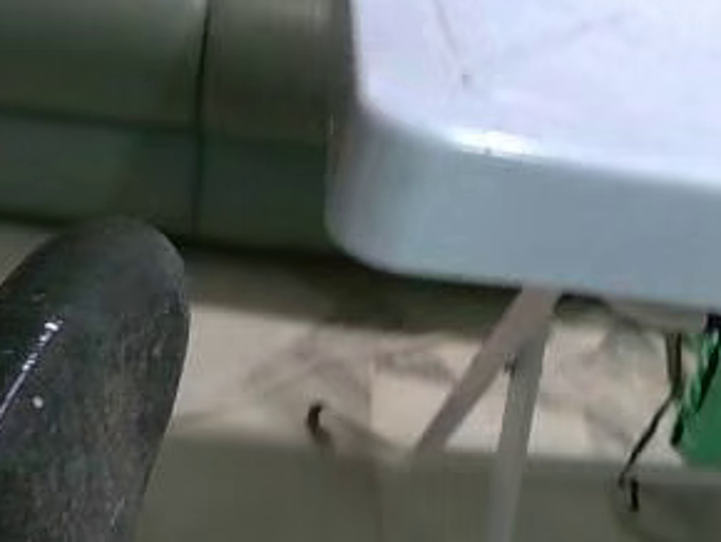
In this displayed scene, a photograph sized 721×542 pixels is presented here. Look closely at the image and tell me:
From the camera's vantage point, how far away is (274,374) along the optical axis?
1268 mm

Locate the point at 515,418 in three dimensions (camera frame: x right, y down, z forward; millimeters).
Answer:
(126, 117, 809)

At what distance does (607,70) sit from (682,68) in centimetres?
4.2

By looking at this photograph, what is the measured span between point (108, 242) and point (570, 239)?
21.2 centimetres

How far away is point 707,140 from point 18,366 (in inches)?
11.22

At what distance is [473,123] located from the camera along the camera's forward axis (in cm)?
28.9

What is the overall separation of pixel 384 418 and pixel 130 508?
1.158 m

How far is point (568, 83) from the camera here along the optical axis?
13.32 inches

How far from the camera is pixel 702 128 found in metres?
0.328

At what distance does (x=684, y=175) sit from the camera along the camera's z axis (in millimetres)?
282

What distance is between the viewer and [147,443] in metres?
0.092

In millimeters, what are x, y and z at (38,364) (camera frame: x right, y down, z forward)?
(-22, 6, 72)

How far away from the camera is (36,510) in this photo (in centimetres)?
6.9

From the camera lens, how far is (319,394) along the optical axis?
4.104ft

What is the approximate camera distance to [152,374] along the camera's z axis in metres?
0.091

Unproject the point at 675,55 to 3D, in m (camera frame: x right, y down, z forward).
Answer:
(0.127, -0.086, 0.393)

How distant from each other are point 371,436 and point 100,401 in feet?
3.759
